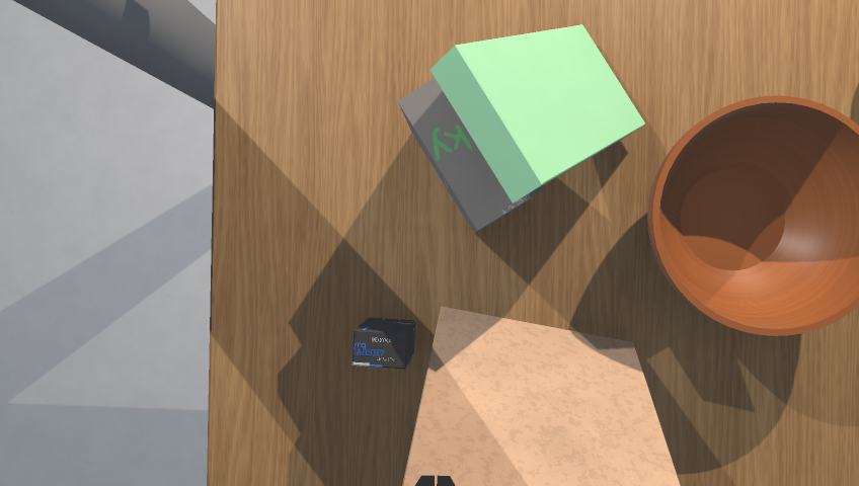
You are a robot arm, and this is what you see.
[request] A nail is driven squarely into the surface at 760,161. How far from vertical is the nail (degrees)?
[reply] 40°.
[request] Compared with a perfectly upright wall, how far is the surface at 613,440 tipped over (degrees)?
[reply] 25°.
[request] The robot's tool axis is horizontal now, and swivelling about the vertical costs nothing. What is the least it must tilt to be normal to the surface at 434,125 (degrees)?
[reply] 90°.
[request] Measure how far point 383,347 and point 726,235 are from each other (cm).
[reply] 20.2 cm.
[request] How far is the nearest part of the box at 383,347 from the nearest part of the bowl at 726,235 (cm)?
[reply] 13.1 cm.
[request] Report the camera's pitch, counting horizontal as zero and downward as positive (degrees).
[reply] 87°.
